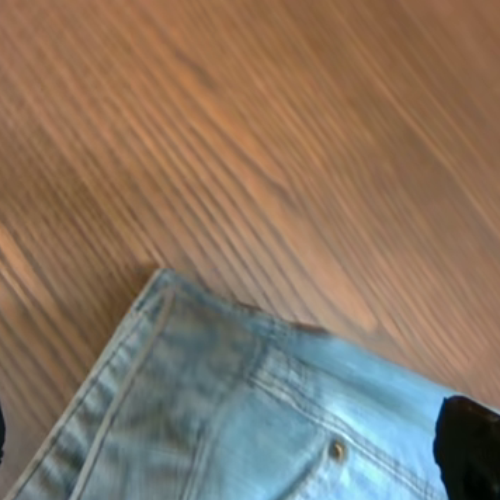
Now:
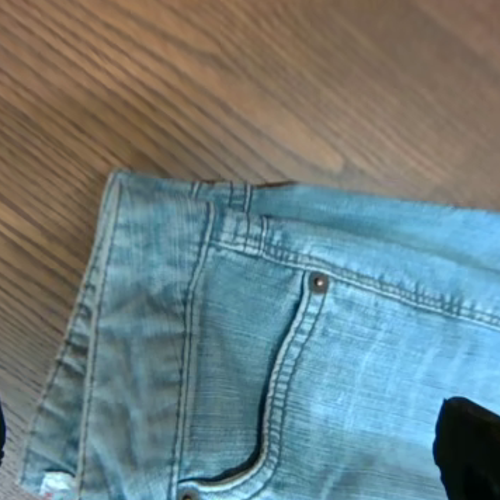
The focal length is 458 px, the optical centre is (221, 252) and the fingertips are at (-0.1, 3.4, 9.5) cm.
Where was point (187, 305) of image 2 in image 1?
[201, 438]
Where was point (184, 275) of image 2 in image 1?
[209, 405]
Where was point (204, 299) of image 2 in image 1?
[218, 435]
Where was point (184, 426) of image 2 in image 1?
out of view
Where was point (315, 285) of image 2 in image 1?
[333, 449]
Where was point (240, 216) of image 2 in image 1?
[281, 357]
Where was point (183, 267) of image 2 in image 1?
[211, 396]
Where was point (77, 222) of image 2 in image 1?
[99, 308]
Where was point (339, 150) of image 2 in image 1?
[374, 312]
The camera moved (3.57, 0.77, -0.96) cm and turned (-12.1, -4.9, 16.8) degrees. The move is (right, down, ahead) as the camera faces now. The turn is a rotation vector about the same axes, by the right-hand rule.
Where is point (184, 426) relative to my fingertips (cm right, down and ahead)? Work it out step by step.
In image 1: out of view, so can't triangulate
Depth ≈ 22.1 cm
Right of the camera = (x - centre x) × depth / focal length = (184 - 221) × 22.1 / 458 = -1.8 cm
Down from the camera = (y - centre y) × depth / focal length = (426 - 252) × 22.1 / 458 = 8.4 cm
Offset = (right, down, depth) - fingertips = (-1.8, 8.4, 22.1) - (-0.1, 3.4, 9.5) = (-1.7, 5.0, 12.6) cm
Between the fingers? no
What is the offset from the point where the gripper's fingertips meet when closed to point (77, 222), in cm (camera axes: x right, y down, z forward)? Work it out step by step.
In image 1: (99, 308)
Lens distortion: small
With the camera's turn undone = (99, 308) rotated by (12.1, 4.9, -16.8) degrees = (148, 238)
Shift in x = 148 - 77 = 71 px
Pixels from centre = 148 - 221 = -73 px
Depth = (focal length × move right - pixels from centre × move ahead) / shift = (458 × 3.57 - (-73) × (-0.96)) / 71 = (1635.06 - 70.08) / 71 = 1564.98 / 71 = 22.0 cm
Right of the camera = (x - centre x) × depth / focal length = (77 - 221) × 22.0 / 458 = -6.9 cm
Down from the camera = (y - centre y) × depth / focal length = (222 - 252) × 22.0 / 458 = -1.4 cm
Offset = (right, down, depth) - fingertips = (-6.9, -1.4, 22.0) - (-0.1, 3.4, 9.5) = (-6.8, -4.8, 12.5) cm
Between the fingers? no
